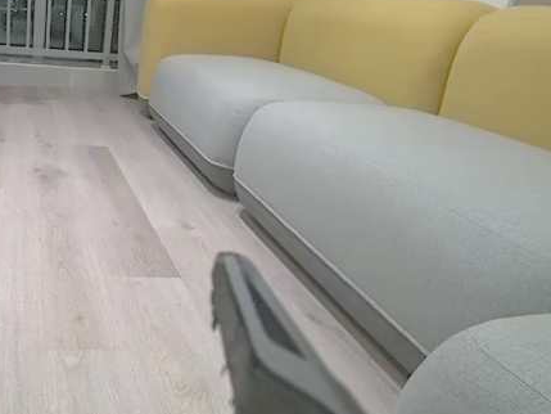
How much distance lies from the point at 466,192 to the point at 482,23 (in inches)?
38.16

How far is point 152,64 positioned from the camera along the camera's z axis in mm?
2887

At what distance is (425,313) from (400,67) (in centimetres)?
123.6

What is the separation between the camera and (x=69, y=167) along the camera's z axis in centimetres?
204.0

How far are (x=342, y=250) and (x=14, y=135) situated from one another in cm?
155.1

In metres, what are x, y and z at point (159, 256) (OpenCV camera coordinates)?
(-0.277, 0.119, 1.501)

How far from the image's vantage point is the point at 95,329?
1.141m

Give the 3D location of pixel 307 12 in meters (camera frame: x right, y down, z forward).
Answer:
(0.123, -0.828, 2.771)

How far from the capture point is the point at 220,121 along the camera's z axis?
77.15 inches

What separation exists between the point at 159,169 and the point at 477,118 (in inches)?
38.88

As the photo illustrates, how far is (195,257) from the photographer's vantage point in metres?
1.541

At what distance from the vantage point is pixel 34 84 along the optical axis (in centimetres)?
342.3

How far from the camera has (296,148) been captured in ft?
5.053

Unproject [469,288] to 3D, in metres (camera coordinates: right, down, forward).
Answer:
(0.270, 0.118, 1.012)

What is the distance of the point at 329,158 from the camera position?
141.7 centimetres

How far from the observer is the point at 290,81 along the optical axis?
2.166m

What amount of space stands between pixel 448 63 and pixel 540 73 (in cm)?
35.7
